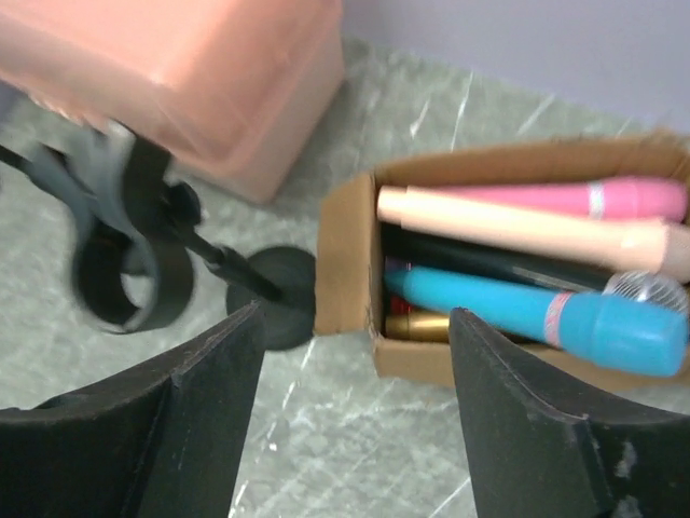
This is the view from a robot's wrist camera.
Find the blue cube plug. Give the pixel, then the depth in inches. I can't see the blue cube plug here.
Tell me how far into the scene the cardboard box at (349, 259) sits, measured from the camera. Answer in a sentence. The scene depth at the cardboard box at (349, 259) is 13.9 in.
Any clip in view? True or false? true
